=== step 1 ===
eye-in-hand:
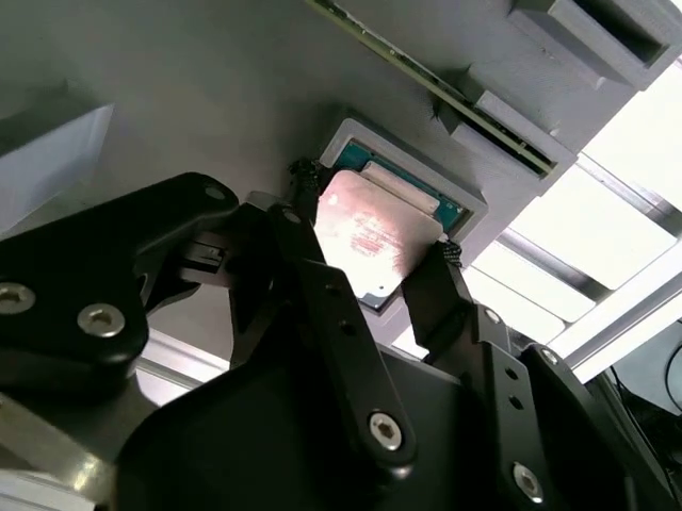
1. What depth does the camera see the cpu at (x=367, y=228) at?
142 millimeters
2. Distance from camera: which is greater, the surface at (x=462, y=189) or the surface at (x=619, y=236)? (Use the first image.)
The surface at (x=619, y=236)
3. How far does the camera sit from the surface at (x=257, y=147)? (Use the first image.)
147 millimeters
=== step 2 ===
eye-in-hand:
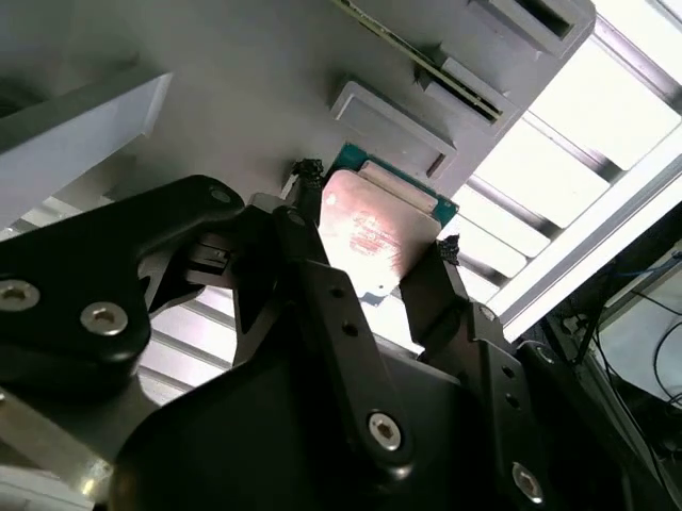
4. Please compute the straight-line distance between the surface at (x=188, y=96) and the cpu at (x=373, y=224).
112 millimeters
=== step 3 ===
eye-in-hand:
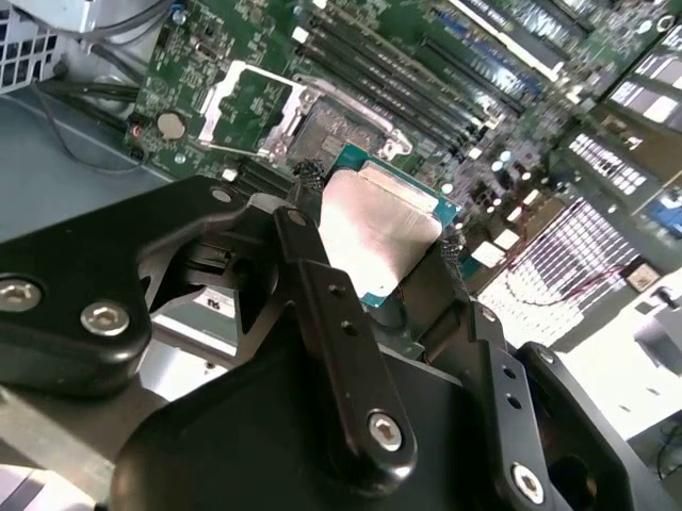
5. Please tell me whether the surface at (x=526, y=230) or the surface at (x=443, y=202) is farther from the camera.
The surface at (x=526, y=230)
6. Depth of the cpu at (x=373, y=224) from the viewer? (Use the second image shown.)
142 millimeters
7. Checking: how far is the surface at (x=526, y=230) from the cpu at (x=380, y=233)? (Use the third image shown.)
233 millimeters
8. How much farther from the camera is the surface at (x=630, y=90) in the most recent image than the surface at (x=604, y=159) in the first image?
130 millimeters
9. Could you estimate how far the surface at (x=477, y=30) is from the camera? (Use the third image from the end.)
123 millimeters
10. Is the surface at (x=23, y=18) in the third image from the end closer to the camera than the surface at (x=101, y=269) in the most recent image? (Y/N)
N
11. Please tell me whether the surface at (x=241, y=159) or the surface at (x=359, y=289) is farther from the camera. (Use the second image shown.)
The surface at (x=241, y=159)
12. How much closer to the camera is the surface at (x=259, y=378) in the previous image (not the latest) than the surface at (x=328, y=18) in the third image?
205 millimeters
